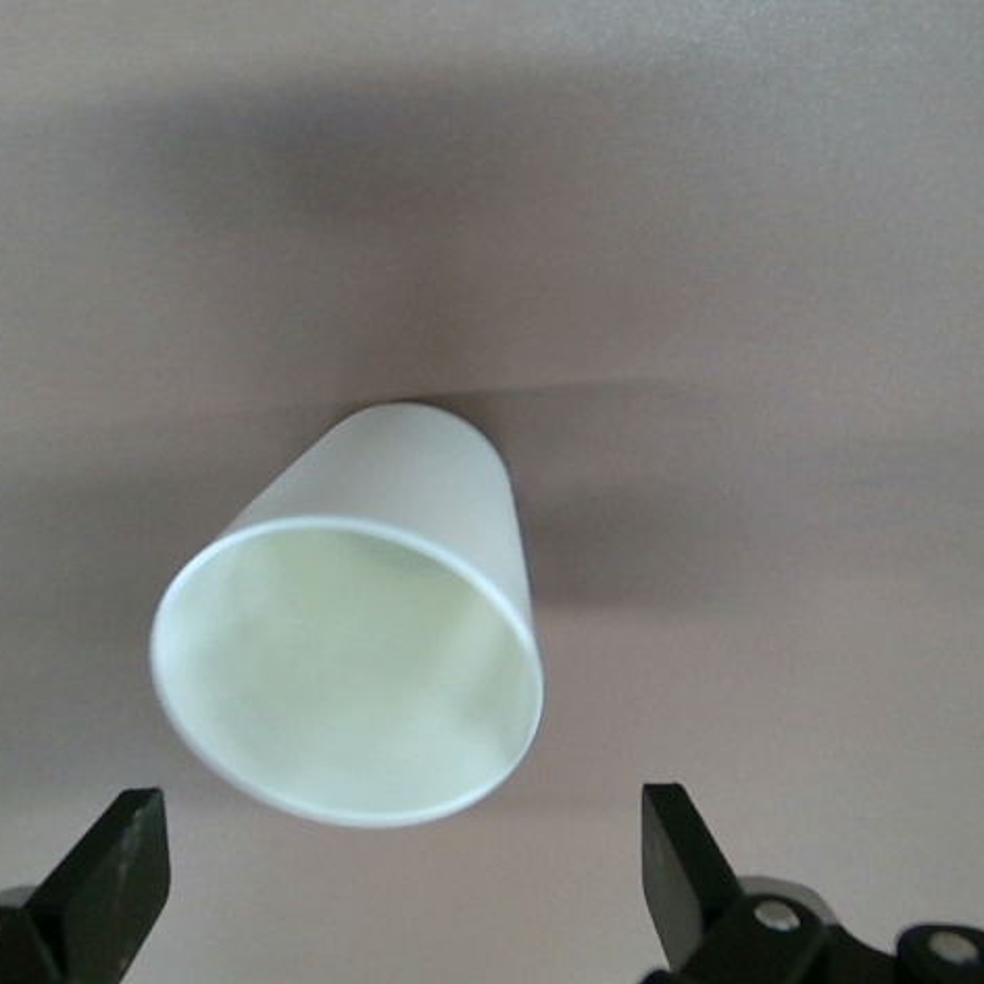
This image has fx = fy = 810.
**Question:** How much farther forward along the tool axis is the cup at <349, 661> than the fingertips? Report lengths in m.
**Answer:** 0.039 m

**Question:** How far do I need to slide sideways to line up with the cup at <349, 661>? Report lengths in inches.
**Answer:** 0.6 in left

